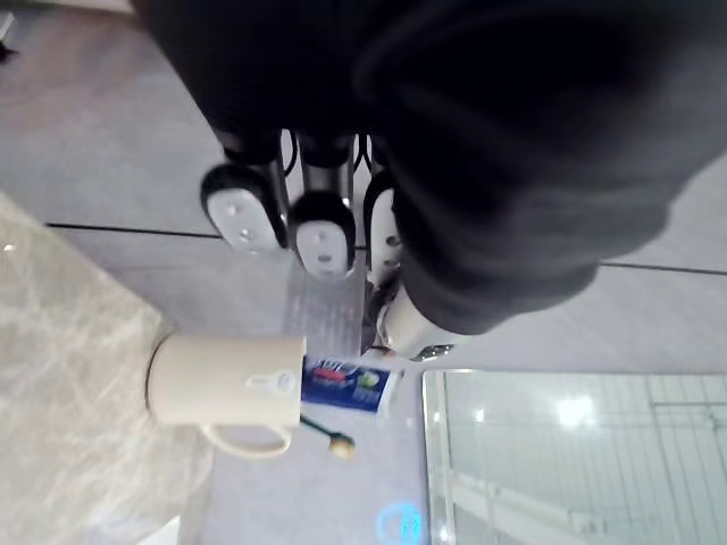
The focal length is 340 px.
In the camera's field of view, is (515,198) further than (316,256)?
No

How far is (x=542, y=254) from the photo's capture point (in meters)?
0.066

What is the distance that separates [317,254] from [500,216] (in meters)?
0.075

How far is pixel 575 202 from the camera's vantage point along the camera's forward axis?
2.19 inches

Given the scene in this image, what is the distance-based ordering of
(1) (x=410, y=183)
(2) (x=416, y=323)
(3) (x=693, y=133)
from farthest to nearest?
(2) (x=416, y=323) > (1) (x=410, y=183) > (3) (x=693, y=133)

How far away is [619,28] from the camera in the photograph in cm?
3.8

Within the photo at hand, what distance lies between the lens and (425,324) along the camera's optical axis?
0.188 m

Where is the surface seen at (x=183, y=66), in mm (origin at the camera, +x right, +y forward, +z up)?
(-36, 66, 42)

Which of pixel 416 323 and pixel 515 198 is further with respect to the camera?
pixel 416 323

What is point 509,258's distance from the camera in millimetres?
68

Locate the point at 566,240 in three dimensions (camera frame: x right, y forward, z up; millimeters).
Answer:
(35, 62, 8)

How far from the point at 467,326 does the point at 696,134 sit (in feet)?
0.237

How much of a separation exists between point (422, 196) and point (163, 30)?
0.177 ft

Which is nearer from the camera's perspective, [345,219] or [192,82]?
[192,82]

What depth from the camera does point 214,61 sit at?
0.208ft

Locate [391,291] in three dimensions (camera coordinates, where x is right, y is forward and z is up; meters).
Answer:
(0.009, 0.154, -0.003)

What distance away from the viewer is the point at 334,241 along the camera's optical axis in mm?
115

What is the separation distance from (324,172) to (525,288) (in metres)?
0.068

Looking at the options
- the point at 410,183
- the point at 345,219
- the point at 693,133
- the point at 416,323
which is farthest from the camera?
the point at 416,323

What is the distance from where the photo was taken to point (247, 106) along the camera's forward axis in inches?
2.88

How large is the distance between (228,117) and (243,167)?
2.2 centimetres

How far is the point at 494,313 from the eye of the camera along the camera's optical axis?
0.090 metres

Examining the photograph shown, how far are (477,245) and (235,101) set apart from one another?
59 mm
